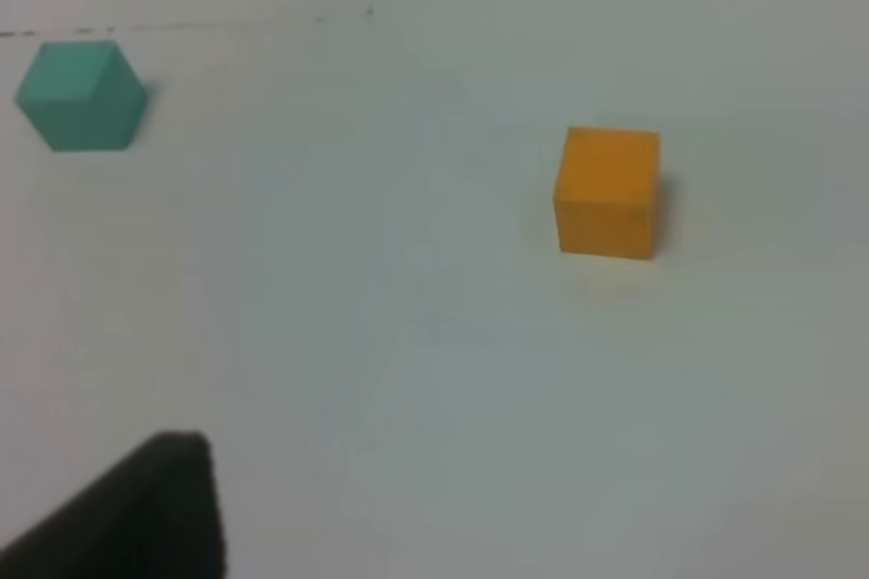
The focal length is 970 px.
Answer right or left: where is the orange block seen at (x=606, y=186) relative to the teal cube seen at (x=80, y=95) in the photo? right
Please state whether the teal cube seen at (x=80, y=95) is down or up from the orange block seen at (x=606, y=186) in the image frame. up
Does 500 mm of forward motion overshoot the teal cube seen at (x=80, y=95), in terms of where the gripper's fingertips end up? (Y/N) Y
